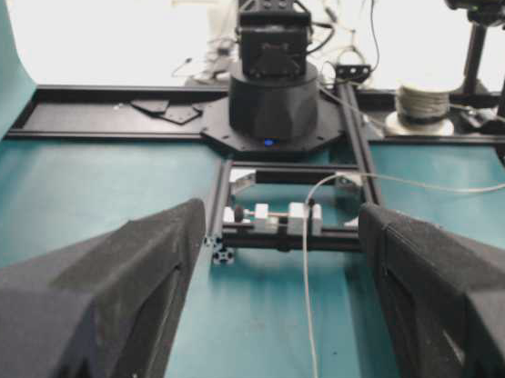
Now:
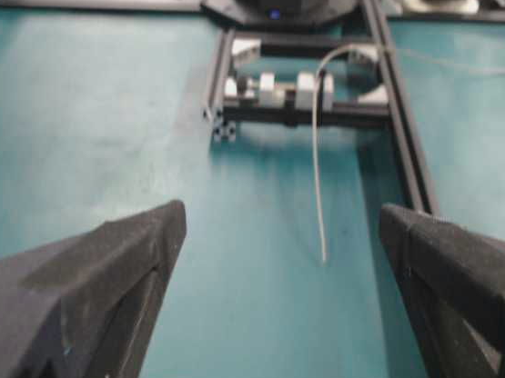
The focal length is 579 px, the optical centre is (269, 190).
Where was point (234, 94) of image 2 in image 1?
[232, 221]
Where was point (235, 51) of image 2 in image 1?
[232, 178]
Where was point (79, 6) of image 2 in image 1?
[89, 136]
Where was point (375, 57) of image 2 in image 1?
[359, 182]
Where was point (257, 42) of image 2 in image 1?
[253, 169]
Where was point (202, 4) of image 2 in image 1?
[202, 131]
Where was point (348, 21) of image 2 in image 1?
[335, 147]
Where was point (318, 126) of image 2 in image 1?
[309, 250]
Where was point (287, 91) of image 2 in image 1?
[280, 218]
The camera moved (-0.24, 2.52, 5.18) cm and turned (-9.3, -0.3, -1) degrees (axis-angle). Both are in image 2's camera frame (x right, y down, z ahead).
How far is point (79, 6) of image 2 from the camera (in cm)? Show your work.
In image 1: (89, 136)
Lens distortion: small
With the camera's turn undone = (89, 136) rotated by (9.3, 0.3, 1) degrees = (89, 36)
Parallax in y = 36 - 6 = 30 px
Pixels from centre = 36 - 190 = -154 px
Depth = (focal length * move down - pixels from centre * move ahead) / parallax = (579 * 2.52 - (-154) * 5.18) / 30 = (1459.08 - (-797.72)) / 30 = 2256.8 / 30 = 75.2 cm
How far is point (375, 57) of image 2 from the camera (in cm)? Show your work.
In image 1: (359, 182)
Lens distortion: small
With the camera's turn undone = (359, 182) rotated by (9.3, 0.3, 1) degrees = (364, 89)
Parallax in y = 89 - 57 = 32 px
Pixels from centre = 89 - 190 = -101 px
Depth = (focal length * move down - pixels from centre * move ahead) / parallax = (579 * 2.52 - (-101) * 5.18) / 32 = (1459.08 - (-523.18)) / 32 = 1982.26 / 32 = 61.9 cm
